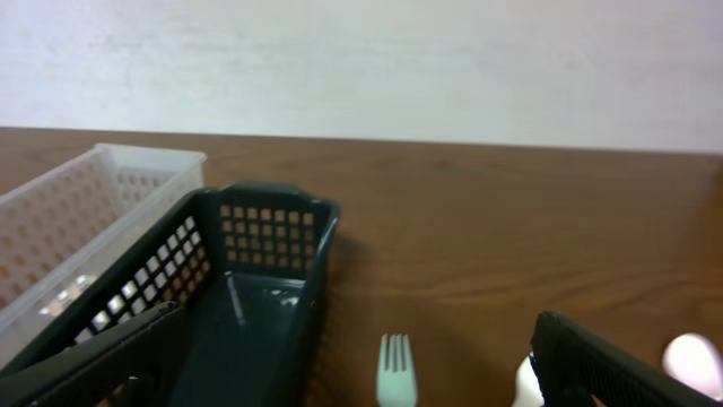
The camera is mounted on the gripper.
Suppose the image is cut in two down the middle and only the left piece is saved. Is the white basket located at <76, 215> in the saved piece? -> yes
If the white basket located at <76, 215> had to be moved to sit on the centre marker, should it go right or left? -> right
